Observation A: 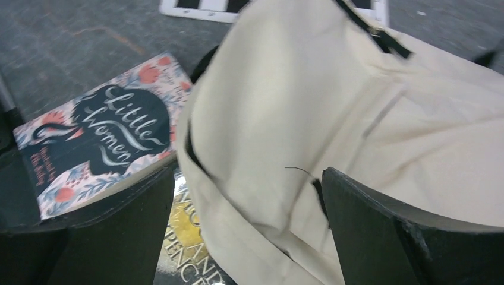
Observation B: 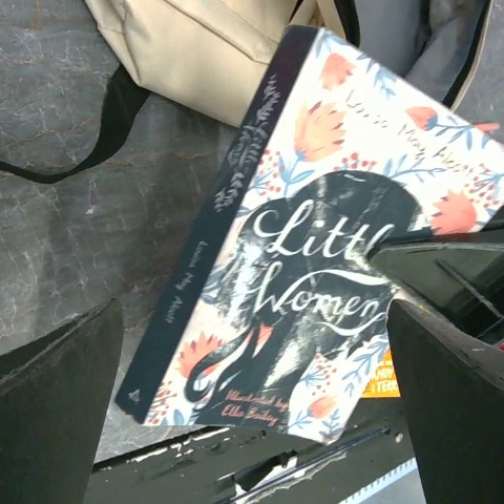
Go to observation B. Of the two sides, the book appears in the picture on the right.
